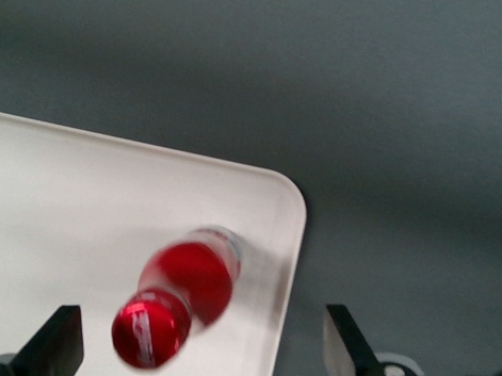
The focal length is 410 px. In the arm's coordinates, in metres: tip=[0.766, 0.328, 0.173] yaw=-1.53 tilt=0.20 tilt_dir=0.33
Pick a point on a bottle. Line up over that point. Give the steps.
Bottle: at (182, 300)
Going straight down, the gripper lands at: (214, 279)
Gap right in the picture ≈ -0.009 m
Gap up in the picture ≈ 0.000 m
Picture right, in the arm's axes = (cos(yaw), sin(yaw)) = (cos(-1.53), sin(-1.53)) = (0.041, -0.999)
Picture up, in the arm's axes = (-sin(yaw), cos(yaw)) = (0.999, 0.041)
Move = gap right × picture right + gap up × picture up = -0.009 × (0.041, -0.999) + 0.000 × (0.999, 0.041) = (0.000, 0.009) m
Goal = tip + move = (0.766, 0.328) + (0.000, 0.009) = (0.766, 0.337) m
Distance to move = √(0.000² + 0.009²) = 0.009 m
Lined up already (within 0.02 m)? 0.009 < 0.02, so yes
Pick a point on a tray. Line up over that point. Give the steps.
Tray: at (18, 205)
Going straight down, the gripper lands at: (214, 279)
Gap right in the picture ≈ -0.178 m
Gap up in the picture ≈ 0.041 m
Picture right, in the arm's axes = (cos(yaw), sin(yaw)) = (cos(-1.53), sin(-1.53)) = (0.041, -0.999)
Picture up, in the arm's axes = (-sin(yaw), cos(yaw)) = (0.999, 0.041)
Move = gap right × picture right + gap up × picture up = -0.178 × (0.041, -0.999) + 0.041 × (0.999, 0.041) = (0.034, 0.180) m
Goal = tip + move = (0.766, 0.328) + (0.034, 0.180) = (0.800, 0.508) m
Distance to move = √(0.034² + 0.180²) = 0.183 m
Lined up already (within 0.02 m)? 0.183 ≥ 0.02, so no
